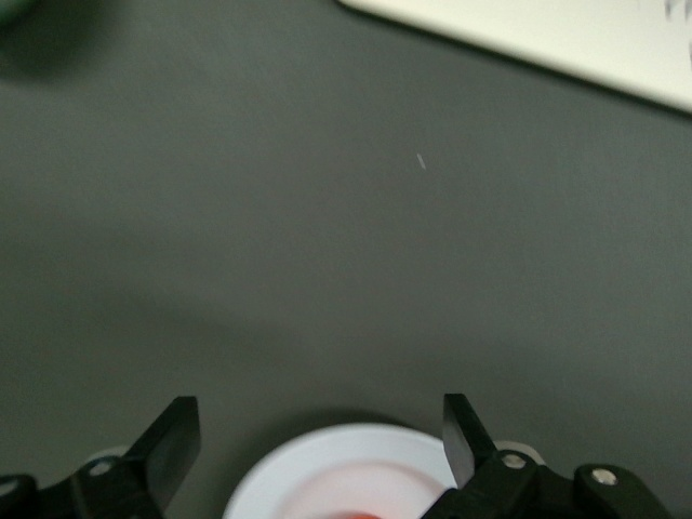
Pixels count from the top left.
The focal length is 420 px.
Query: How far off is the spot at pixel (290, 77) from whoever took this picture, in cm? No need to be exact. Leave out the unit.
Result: 29
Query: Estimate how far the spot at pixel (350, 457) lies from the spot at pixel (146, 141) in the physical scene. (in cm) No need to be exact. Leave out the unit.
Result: 27
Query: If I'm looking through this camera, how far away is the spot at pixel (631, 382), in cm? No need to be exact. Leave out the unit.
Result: 32
